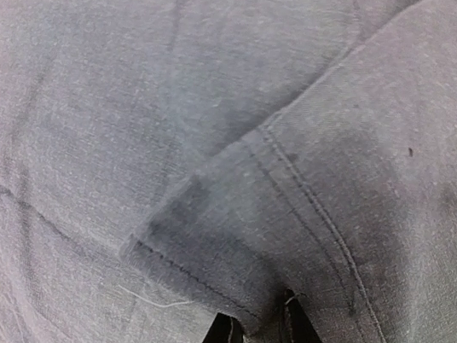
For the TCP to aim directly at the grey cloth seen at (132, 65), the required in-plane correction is 5.5 centimeters to the left and 7.3 centimeters up.
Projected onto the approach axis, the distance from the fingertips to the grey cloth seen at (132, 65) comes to 5.7 centimeters.
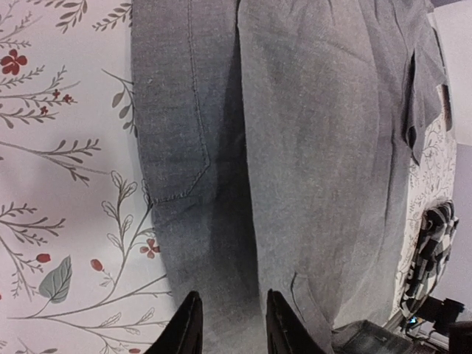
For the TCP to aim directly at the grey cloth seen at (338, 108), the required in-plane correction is 8.6 centimeters to the right and 5.3 centimeters up.
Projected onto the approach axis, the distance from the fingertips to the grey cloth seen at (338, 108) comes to 13.6 centimeters.
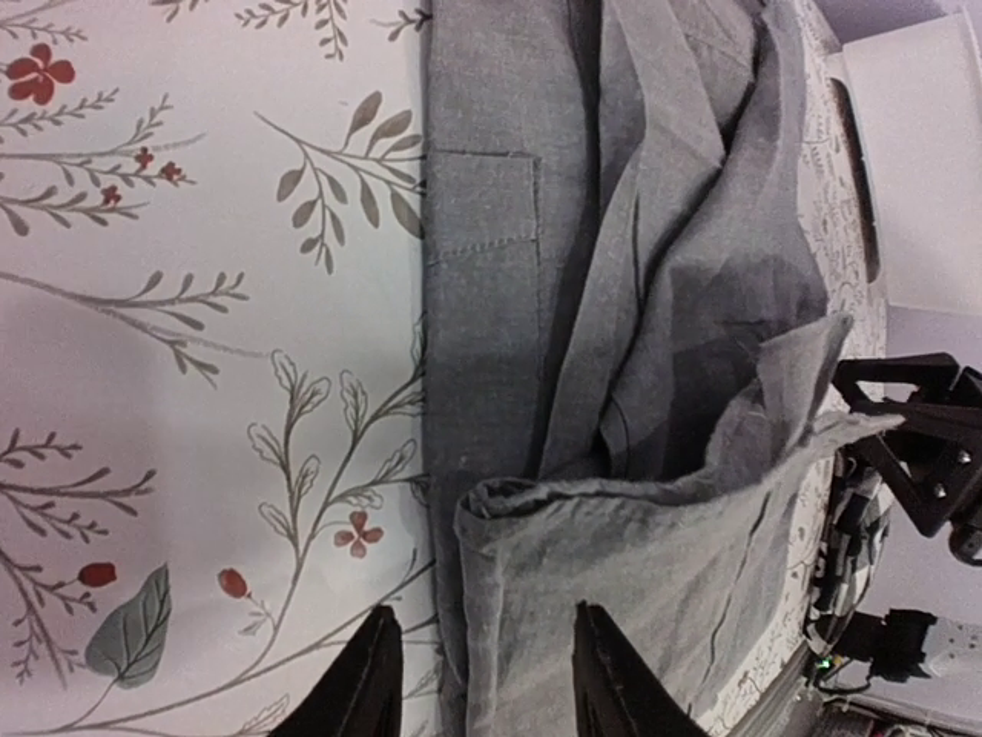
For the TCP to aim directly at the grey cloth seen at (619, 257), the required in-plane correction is 3.9 centimeters to the right and 5.1 centimeters up.
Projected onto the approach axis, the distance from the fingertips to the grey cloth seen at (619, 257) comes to 8.6 centimeters.
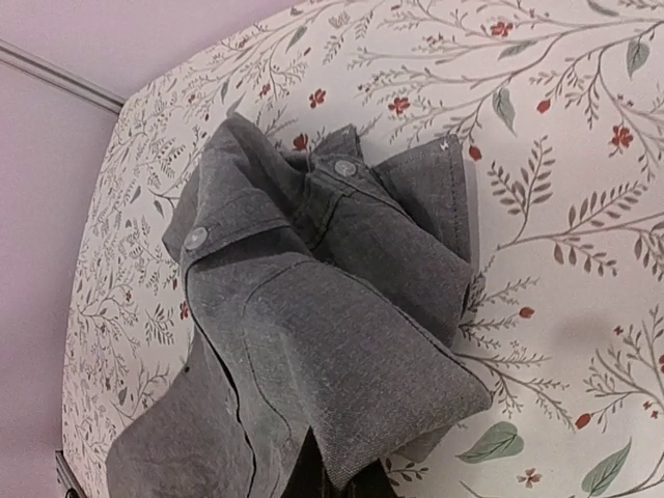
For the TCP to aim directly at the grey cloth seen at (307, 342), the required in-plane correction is 0.9 centimeters to the left and 1.6 centimeters up.
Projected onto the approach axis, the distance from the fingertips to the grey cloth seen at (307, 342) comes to 2.0 centimeters.
